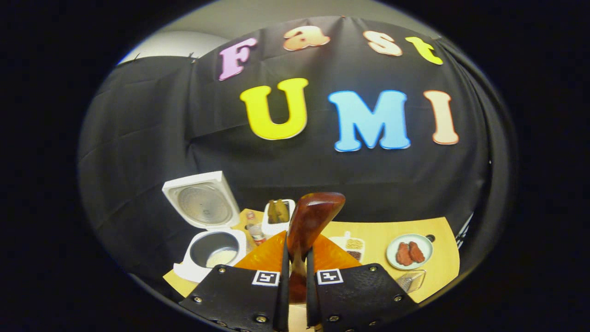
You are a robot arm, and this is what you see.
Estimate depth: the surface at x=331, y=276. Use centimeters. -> 6 centimeters.
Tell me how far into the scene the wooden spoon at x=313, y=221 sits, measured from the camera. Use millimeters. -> 80 millimeters.
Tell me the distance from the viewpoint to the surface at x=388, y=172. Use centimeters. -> 58 centimeters.
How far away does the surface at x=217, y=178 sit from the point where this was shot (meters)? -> 0.34 meters.
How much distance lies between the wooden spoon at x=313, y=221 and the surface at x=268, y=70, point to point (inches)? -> 29 inches.
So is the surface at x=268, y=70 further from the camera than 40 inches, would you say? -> No.
